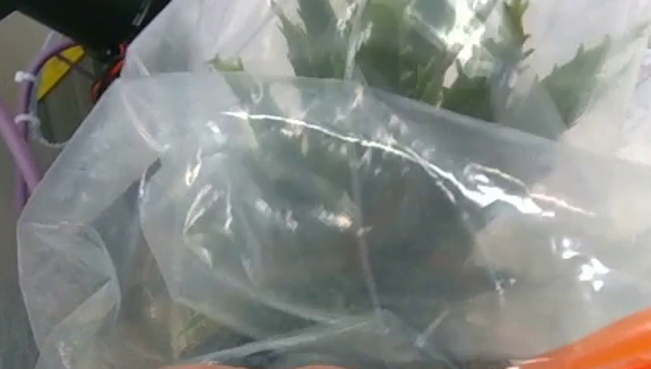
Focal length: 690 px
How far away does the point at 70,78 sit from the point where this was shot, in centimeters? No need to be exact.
The point at 70,78 sits about 45cm away.
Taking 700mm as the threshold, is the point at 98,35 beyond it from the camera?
no
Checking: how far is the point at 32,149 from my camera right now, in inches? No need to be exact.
Depth: 18in.
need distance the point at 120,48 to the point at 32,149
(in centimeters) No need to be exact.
I'd say 10cm.
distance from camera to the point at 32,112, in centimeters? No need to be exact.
It's roughly 46cm from the lens.
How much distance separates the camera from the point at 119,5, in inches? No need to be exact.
Looks like 15in.
